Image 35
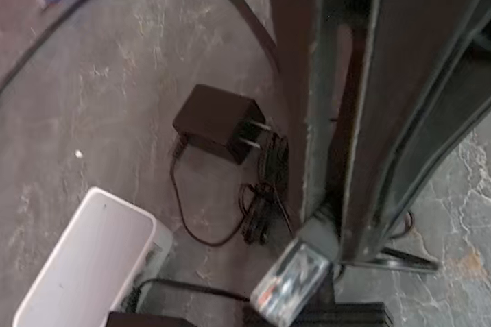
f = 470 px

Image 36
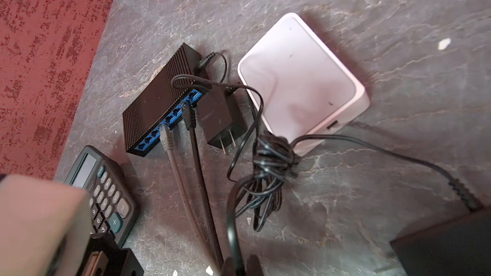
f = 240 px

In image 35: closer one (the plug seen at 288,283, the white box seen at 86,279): plug
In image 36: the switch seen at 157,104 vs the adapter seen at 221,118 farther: switch
